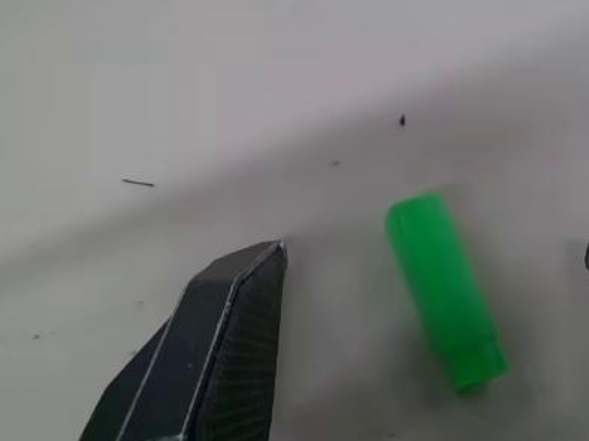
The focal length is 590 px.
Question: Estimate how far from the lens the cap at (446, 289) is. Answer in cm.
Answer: Approximately 10 cm.

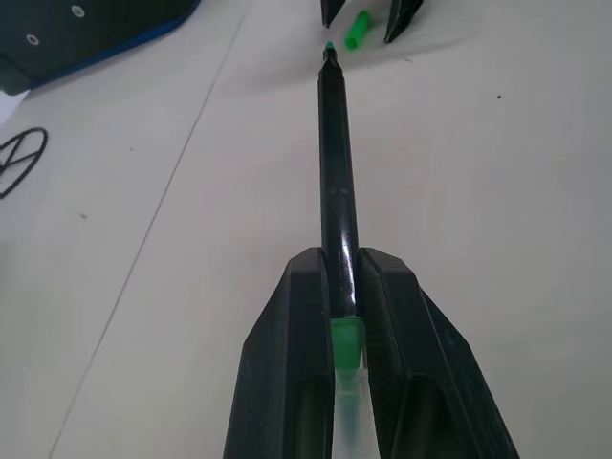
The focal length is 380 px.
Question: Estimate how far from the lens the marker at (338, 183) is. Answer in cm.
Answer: Approximately 11 cm.

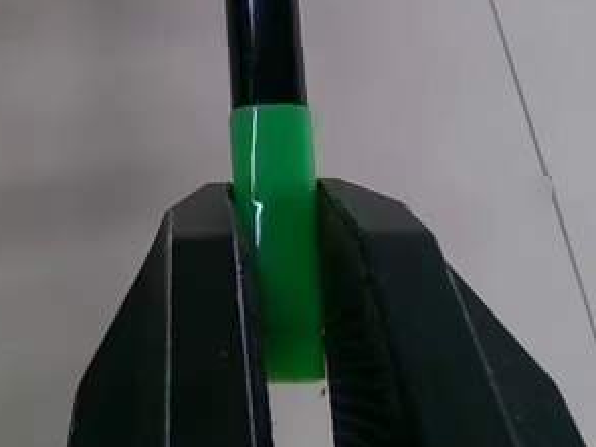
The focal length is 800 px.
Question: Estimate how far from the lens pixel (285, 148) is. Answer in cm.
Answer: Approximately 10 cm.

